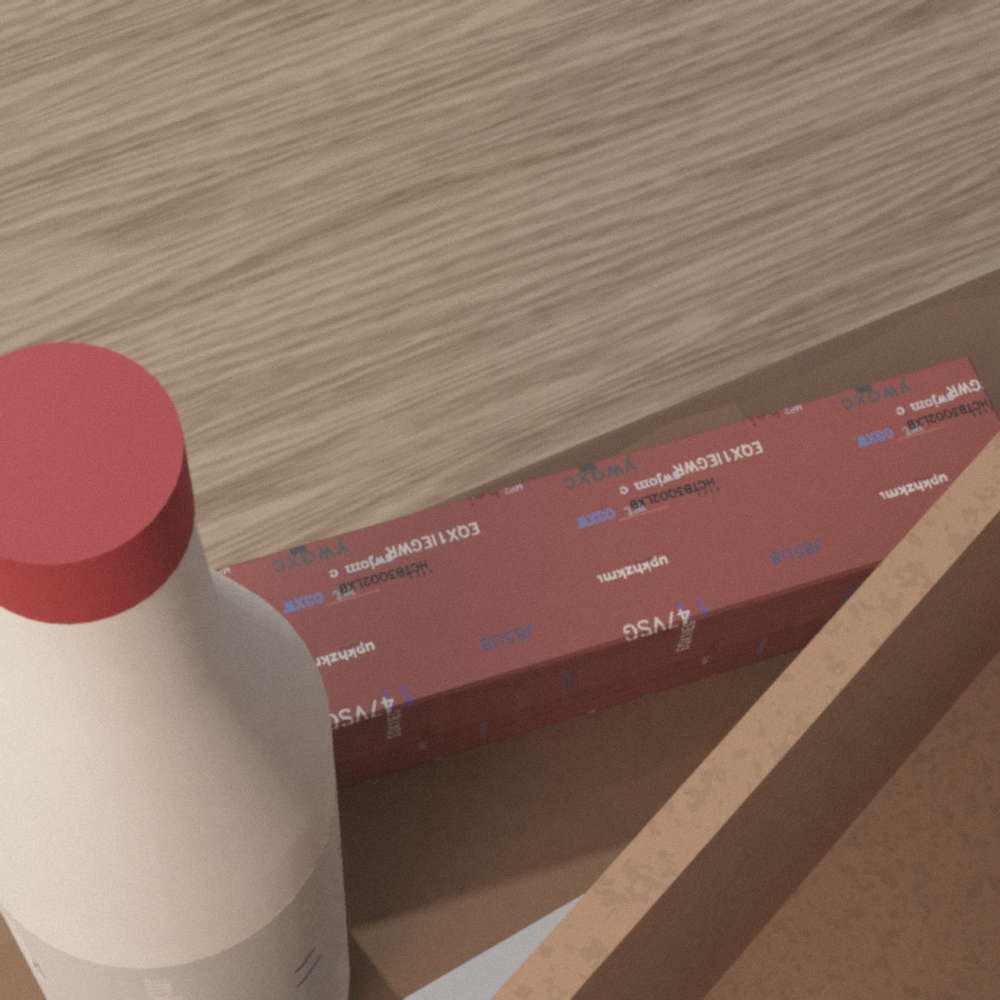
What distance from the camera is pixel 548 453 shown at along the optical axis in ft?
4.671

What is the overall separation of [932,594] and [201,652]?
0.361ft

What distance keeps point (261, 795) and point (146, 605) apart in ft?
0.198

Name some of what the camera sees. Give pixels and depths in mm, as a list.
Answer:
- box (616,570): 482 mm

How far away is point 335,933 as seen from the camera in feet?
1.375

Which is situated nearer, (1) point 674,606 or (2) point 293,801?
(2) point 293,801

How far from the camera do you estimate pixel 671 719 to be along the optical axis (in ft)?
1.665

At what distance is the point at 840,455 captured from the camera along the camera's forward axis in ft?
1.630

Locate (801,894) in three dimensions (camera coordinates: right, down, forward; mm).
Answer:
(64, 84, 487)

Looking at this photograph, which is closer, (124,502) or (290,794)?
(124,502)

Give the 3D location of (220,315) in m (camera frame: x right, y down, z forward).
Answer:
(-0.178, -0.118, 1.460)

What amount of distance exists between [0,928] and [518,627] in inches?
4.96

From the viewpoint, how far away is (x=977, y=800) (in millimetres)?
498

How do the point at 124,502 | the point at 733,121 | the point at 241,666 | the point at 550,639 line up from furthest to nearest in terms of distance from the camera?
the point at 733,121 → the point at 550,639 → the point at 241,666 → the point at 124,502

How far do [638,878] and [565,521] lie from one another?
0.180 metres

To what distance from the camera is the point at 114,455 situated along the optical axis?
0.271 meters

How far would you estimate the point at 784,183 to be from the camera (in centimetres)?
152.4

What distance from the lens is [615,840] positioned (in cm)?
49.4
